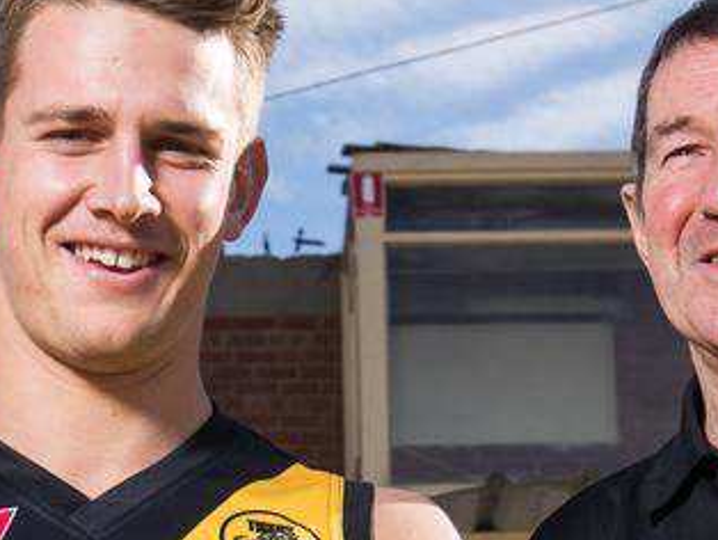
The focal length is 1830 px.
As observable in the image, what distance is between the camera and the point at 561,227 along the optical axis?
9485mm

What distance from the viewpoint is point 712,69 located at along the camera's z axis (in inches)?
100.0

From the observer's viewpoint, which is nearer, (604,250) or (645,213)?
(645,213)

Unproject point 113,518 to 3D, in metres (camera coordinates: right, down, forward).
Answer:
(-0.28, 0.28, 2.10)

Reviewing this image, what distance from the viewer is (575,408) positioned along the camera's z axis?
369 inches

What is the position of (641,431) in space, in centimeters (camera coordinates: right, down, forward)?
(145, 82, 931)

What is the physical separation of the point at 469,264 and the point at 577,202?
0.66 metres

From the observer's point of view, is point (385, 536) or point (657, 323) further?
point (657, 323)

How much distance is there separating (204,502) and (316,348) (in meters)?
9.65

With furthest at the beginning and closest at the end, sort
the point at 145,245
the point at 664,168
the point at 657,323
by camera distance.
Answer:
the point at 657,323, the point at 664,168, the point at 145,245

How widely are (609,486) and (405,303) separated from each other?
6.74 metres

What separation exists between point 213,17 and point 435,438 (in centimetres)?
727

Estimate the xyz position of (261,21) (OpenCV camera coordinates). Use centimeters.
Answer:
(-12, -31, 229)

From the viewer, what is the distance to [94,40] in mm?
2153

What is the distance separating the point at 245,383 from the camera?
1174cm

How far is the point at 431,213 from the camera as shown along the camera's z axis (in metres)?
9.54

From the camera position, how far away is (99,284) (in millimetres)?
2104

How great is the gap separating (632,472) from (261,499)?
747 mm

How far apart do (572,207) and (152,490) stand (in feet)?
24.8

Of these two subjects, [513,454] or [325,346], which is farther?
[325,346]

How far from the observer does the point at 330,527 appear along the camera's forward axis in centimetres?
212

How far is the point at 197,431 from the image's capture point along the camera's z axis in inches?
87.8

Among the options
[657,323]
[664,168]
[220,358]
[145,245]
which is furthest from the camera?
[220,358]
